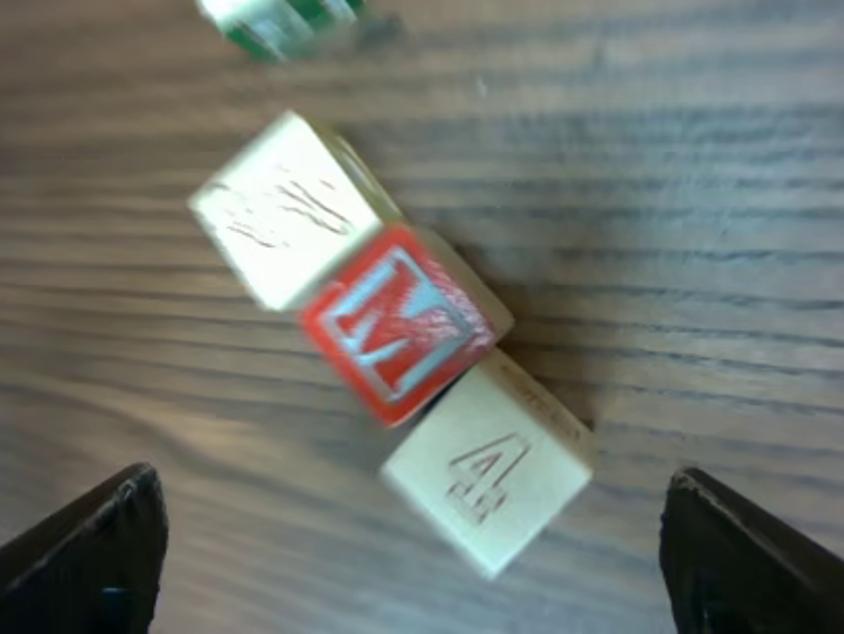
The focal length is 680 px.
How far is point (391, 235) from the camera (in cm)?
13.3
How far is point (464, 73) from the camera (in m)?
0.160
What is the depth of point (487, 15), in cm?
15.9
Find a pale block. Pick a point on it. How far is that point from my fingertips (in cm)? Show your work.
Where the fingertips would meet: pixel (408, 505), depth ≈ 9.5 cm
Pale block: pixel (294, 206), depth ≈ 13.8 cm
Ahead = object depth - fingertip depth = 13.8 - 9.5 = 4.3 cm
Right of the fingertips ≈ -2.3 cm
Down from the fingertips ≈ -4.5 cm
Straight-line distance = sqrt(ahead^2 + right^2 + down^2) = sqrt(4.3^2 + (-2.3)^2 + (-4.5)^2) = 6.6 cm
